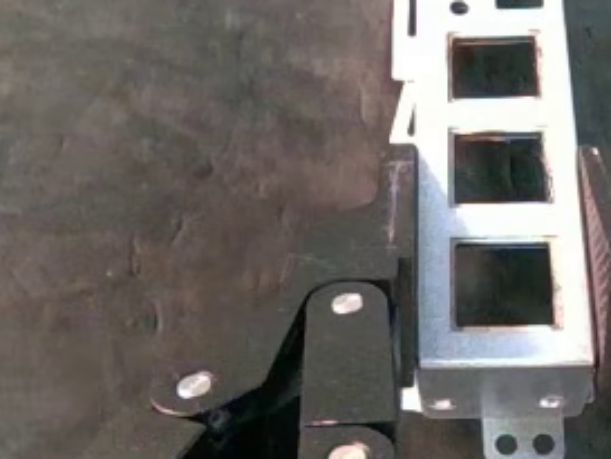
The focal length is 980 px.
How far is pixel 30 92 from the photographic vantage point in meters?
0.186

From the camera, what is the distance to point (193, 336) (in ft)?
0.573

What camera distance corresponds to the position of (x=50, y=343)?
6.67 inches

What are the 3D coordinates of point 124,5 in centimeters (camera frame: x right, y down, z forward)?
(-3.5, -4.5, 19.8)

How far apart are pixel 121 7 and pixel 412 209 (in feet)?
0.281

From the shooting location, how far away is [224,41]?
20.0 centimetres

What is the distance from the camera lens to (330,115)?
7.82 inches

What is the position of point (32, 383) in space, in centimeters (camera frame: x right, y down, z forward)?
(-4.3, 2.5, 16.6)

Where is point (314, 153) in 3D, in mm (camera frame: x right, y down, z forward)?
(2, -15, 195)

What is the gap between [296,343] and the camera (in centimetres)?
11.9

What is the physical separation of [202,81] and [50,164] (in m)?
0.033

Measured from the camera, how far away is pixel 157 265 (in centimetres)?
17.9

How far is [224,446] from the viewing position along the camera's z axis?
10.6 centimetres

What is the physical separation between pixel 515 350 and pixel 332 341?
3.9cm

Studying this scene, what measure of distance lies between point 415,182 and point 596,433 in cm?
6.6

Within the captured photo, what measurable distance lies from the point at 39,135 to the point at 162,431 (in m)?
0.094

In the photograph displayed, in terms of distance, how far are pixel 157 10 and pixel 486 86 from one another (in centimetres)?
6.9

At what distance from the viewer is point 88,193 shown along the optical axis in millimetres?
181
